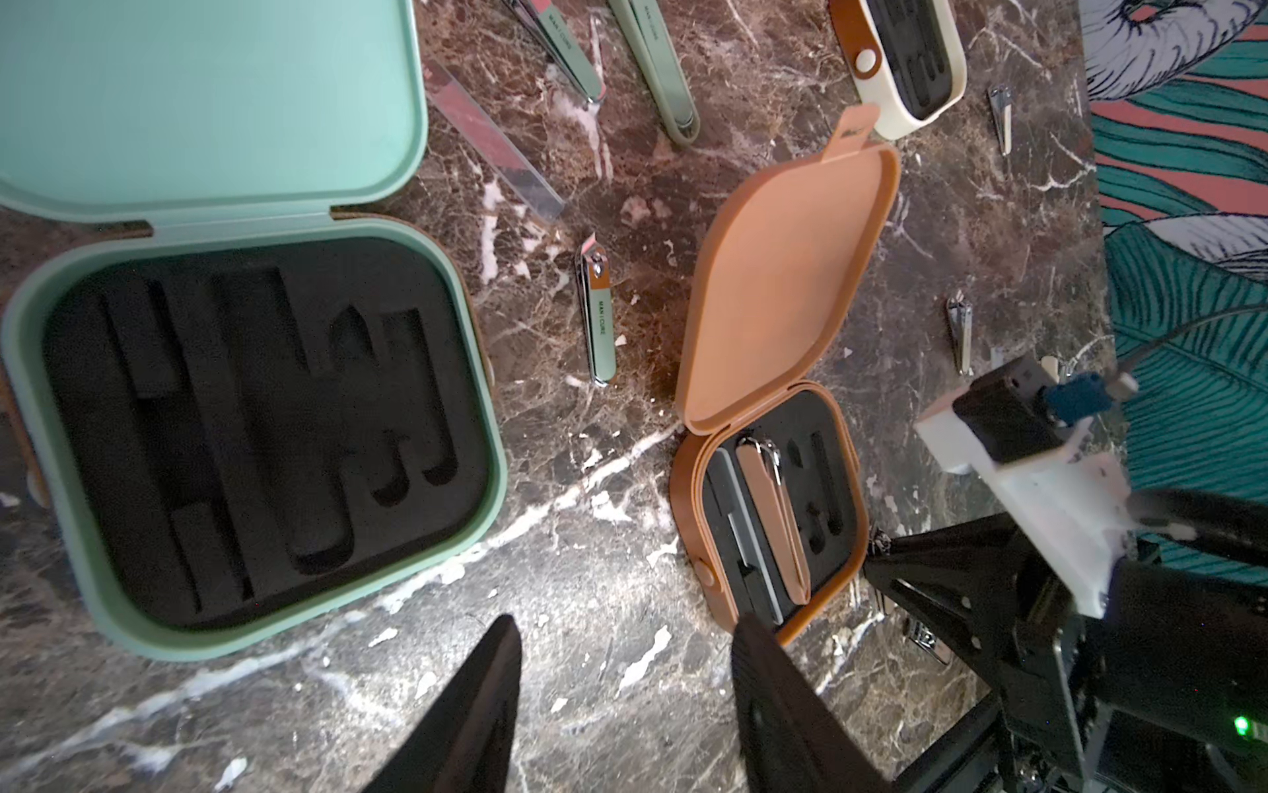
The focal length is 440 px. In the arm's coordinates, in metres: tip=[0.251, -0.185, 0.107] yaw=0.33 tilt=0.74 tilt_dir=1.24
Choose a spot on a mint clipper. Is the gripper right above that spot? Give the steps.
Mint clipper: at (592, 257)
Spot straight below the gripper: (507, 542)
Offset right in the image ≈ 0.030 m
Offset up in the image ≈ 0.109 m
Image right, in the arm's axes = (cos(yaw), sin(yaw)) = (cos(0.33), sin(0.33)) = (0.946, 0.324)
Image up, in the arm's axes = (-sin(yaw), cos(yaw)) = (-0.324, 0.946)
Move = offset right × image right + offset up × image up = 0.030 × (0.946, 0.324) + 0.109 × (-0.324, 0.946) = (-0.007, 0.113) m
Goal = tip + move = (0.251, -0.185) + (-0.007, 0.113) = (0.244, -0.072) m
Distance to move = √((-0.007)² + 0.113²) = 0.113 m
Lined up (within 0.02 m)? 0.113 ≥ 0.02, so no
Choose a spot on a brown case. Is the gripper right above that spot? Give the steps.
Brown case: at (794, 232)
Spot straight below the gripper: (507, 542)
Offset right in the image ≈ 0.085 m
Offset up in the image ≈ 0.108 m
Image right, in the arm's axes = (cos(yaw), sin(yaw)) = (cos(0.33), sin(0.33)) = (0.946, 0.324)
Image up, in the arm's axes = (-sin(yaw), cos(yaw)) = (-0.324, 0.946)
Move = offset right × image right + offset up × image up = 0.085 × (0.946, 0.324) + 0.108 × (-0.324, 0.946) = (0.045, 0.130) m
Goal = tip + move = (0.251, -0.185) + (0.045, 0.130) = (0.296, -0.055) m
Distance to move = √(0.045² + 0.130²) = 0.138 m
Lined up (within 0.02 m)? 0.138 ≥ 0.02, so no
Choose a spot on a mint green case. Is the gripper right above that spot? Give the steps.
Mint green case: at (218, 119)
Spot straight below the gripper: (507, 542)
Offset right in the image ≈ -0.087 m
Offset up in the image ≈ 0.116 m
Image right, in the arm's axes = (cos(yaw), sin(yaw)) = (cos(0.33), sin(0.33)) = (0.946, 0.324)
Image up, in the arm's axes = (-sin(yaw), cos(yaw)) = (-0.324, 0.946)
Move = offset right × image right + offset up × image up = -0.087 × (0.946, 0.324) + 0.116 × (-0.324, 0.946) = (-0.120, 0.082) m
Goal = tip + move = (0.251, -0.185) + (-0.120, 0.082) = (0.131, -0.103) m
Distance to move = √((-0.120)² + 0.082²) = 0.145 m
Lined up (within 0.02 m)? 0.145 ≥ 0.02, so no
